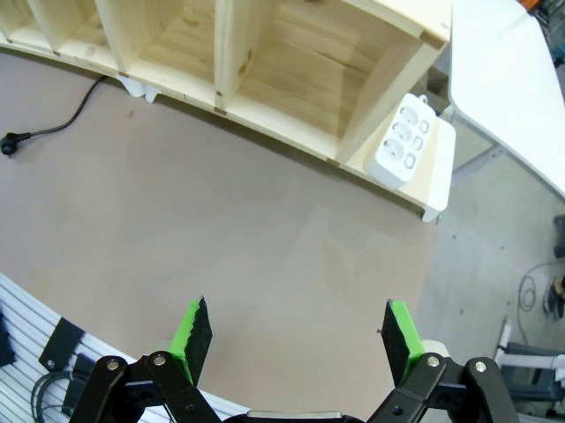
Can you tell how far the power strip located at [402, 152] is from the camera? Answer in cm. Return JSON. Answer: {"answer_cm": 47.4}
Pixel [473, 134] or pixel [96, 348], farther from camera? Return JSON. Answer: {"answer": "pixel [473, 134]"}
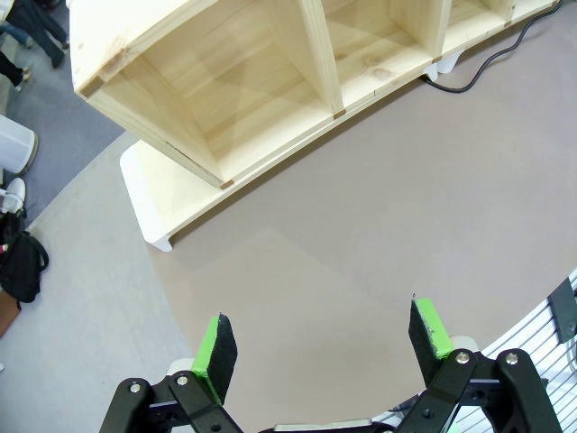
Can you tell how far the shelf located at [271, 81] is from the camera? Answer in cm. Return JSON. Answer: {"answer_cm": 47.6}
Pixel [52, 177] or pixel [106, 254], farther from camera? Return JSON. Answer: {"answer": "pixel [52, 177]"}
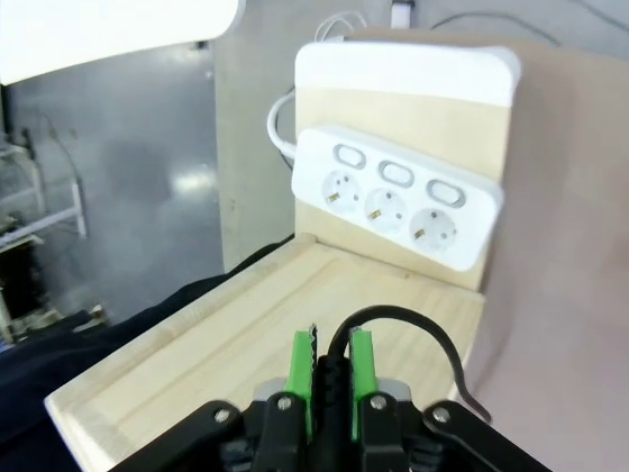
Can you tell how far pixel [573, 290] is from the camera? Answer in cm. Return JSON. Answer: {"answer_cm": 34.2}
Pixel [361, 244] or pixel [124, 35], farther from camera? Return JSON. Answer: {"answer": "pixel [124, 35]"}
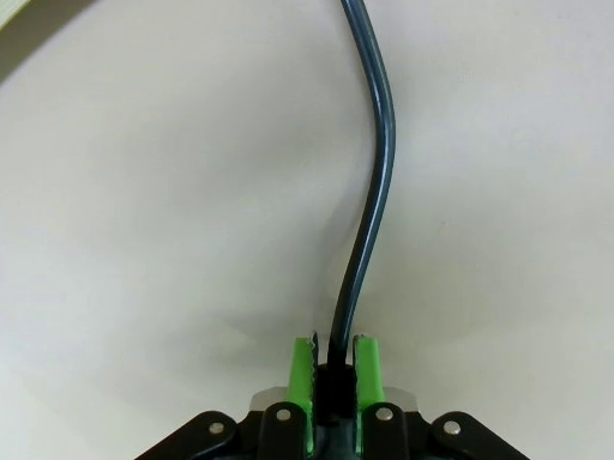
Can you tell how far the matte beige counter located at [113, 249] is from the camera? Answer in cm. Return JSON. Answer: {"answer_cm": 16.7}
